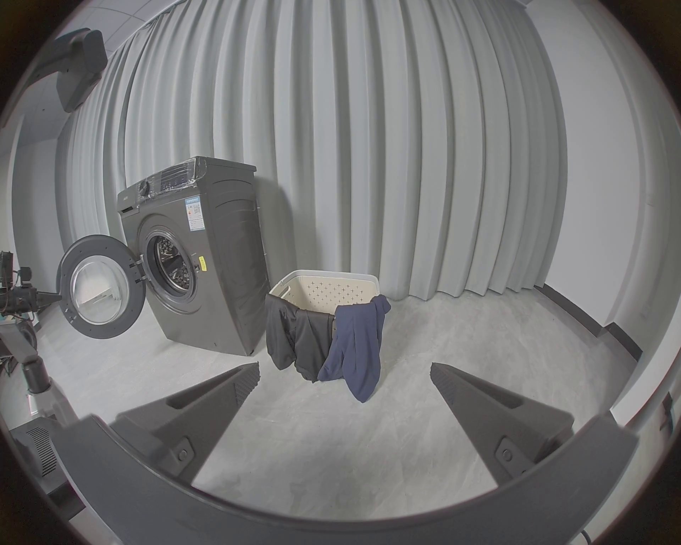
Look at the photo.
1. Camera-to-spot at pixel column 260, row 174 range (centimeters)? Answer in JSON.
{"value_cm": 86.7}
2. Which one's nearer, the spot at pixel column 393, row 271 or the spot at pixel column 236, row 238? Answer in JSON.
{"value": "spot at pixel column 236, row 238"}
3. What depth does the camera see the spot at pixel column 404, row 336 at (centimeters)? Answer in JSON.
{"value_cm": 88.7}
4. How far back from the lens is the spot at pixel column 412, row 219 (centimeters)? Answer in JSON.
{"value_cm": 96.4}
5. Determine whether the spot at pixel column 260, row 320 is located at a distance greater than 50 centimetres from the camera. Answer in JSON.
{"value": true}
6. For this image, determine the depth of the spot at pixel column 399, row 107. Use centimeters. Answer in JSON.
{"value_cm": 73.6}
